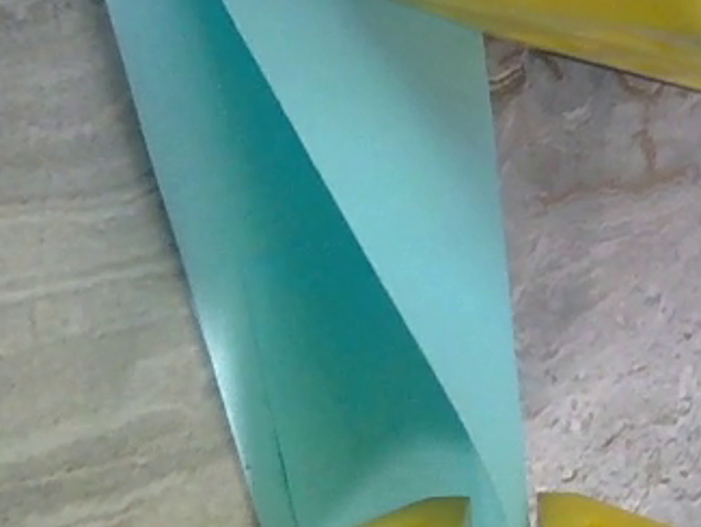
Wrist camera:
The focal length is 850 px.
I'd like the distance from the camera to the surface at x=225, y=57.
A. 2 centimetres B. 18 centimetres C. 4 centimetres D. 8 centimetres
D. 8 centimetres
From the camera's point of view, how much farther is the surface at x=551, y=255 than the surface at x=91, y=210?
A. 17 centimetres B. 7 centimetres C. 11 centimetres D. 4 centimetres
D. 4 centimetres
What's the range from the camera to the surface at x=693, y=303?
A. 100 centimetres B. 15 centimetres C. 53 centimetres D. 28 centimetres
B. 15 centimetres
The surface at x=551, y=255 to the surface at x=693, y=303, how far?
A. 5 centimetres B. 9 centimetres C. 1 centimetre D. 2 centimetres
A. 5 centimetres
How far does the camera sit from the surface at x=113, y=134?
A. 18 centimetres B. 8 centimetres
B. 8 centimetres
